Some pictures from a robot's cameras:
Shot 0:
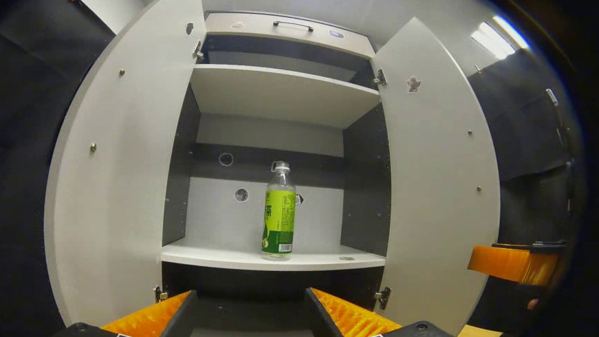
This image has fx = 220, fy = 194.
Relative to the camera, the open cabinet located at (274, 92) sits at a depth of 0.558 m.
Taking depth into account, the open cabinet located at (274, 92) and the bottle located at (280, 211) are 0.362 m apart.
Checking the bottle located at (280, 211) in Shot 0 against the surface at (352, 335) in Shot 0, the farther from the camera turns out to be the bottle located at (280, 211) in Shot 0.
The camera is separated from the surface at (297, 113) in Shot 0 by 0.663 m.
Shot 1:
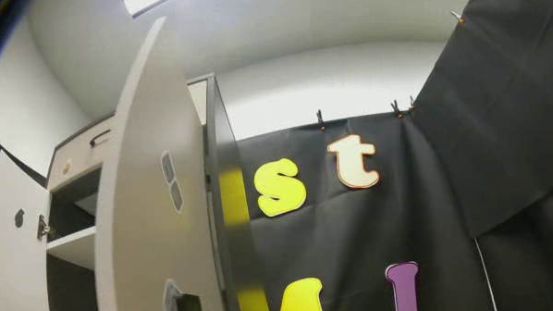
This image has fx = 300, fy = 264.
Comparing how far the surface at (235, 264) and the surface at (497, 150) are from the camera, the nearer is the surface at (235, 264).
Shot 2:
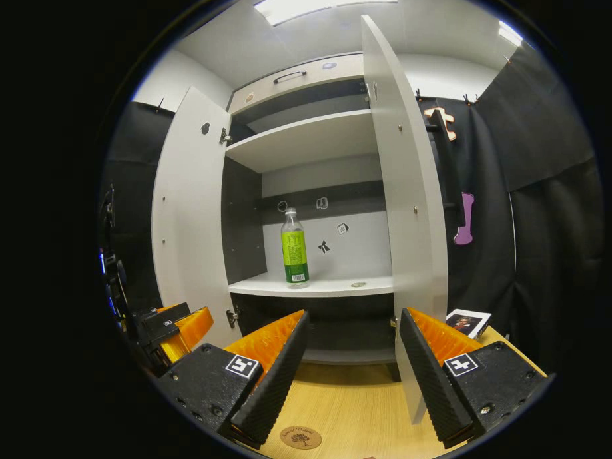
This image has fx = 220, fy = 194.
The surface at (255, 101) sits 0.561 m from the camera.
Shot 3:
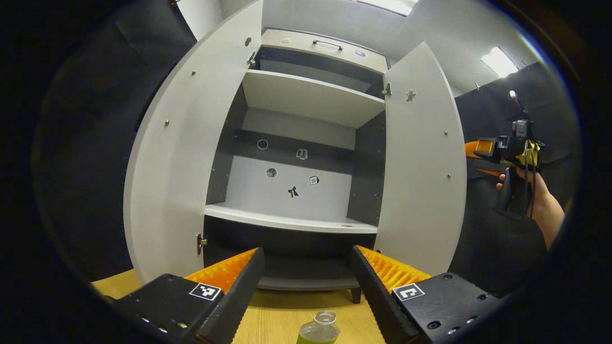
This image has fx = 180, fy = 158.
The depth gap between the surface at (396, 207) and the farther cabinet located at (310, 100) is 0.196 m.
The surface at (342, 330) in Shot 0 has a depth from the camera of 0.083 m.
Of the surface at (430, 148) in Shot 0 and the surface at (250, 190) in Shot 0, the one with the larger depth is the surface at (250, 190) in Shot 0.
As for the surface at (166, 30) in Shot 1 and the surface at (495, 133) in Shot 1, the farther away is the surface at (495, 133) in Shot 1.
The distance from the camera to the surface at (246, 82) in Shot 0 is 0.512 m.
